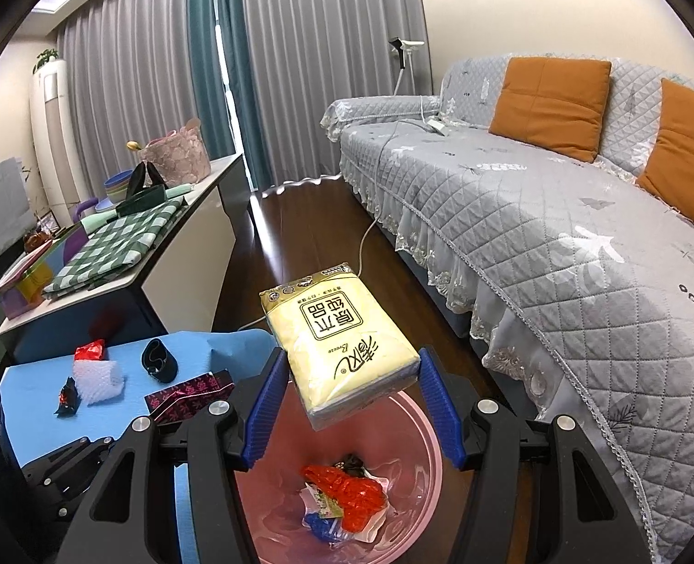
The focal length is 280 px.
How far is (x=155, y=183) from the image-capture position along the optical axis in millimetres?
615

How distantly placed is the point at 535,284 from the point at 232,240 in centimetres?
85.4

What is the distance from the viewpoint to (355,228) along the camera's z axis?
1.26 m

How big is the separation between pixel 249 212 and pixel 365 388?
4.598ft

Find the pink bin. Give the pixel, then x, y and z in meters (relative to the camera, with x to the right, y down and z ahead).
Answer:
(426,447), at (0.078, 0.164, 0.235)

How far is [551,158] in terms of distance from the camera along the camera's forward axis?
55.7cm

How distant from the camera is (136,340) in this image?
34.2 cm

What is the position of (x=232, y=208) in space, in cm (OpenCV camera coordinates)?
(-41.8, -26.8, 94.8)

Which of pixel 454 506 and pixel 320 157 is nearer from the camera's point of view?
pixel 454 506

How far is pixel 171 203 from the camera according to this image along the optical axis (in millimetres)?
465

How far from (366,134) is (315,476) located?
3.777 ft

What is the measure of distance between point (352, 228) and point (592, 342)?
110.9cm

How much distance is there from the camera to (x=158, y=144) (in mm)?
646

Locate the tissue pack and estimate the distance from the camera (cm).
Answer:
[341,347], 11.6 cm

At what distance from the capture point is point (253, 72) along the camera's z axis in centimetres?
149.9

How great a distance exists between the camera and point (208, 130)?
164.8 centimetres

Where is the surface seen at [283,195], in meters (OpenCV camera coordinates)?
(-0.441, -0.600, 1.867)

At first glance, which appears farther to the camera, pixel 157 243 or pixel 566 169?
pixel 566 169

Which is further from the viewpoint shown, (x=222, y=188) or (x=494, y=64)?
(x=494, y=64)
